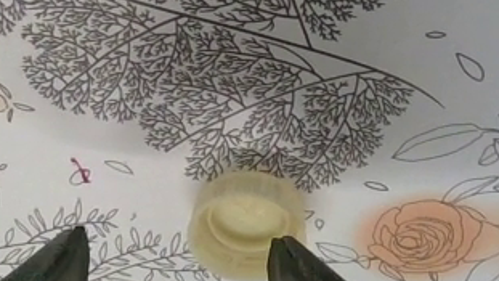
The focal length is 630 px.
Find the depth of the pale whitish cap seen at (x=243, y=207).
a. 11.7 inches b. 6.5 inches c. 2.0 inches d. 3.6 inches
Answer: b
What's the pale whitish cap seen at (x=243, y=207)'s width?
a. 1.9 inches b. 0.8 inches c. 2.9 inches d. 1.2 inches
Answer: d
